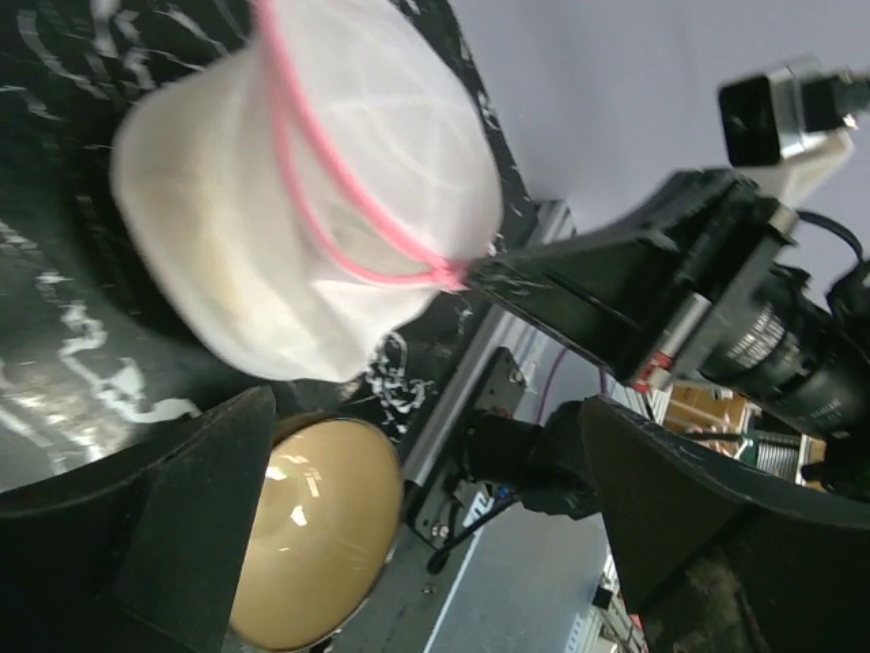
the tan bowl near (x=324, y=529) left/right from fingers: left: 0.071 m
tool tip to the tan bowl near (x=324, y=529) along axis: 0.041 m
